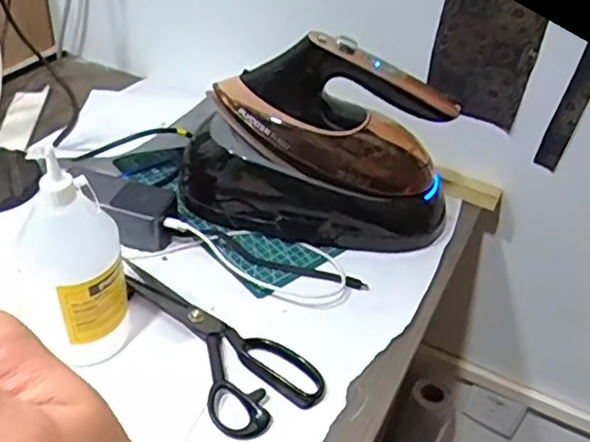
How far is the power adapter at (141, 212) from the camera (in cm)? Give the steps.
Edges: (104, 209), (177, 209)
Physical size ≈ 8.0 cm
Apparent size = 177 - 104 = 73 px
Focal length ≈ 600 px
Depth = focal length · physical size / apparent size = 600 · 8.0 / 73 = 65.8 cm
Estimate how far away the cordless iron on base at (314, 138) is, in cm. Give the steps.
Edges: (179, 180), (441, 178)
Physical size ≈ 29.9 cm
Apparent size = √((441 - 179)² + (180 - 178)²) = 262 px
Depth = focal length · physical size / apparent size = 600 · 29.9 / 262 = 68.5 cm
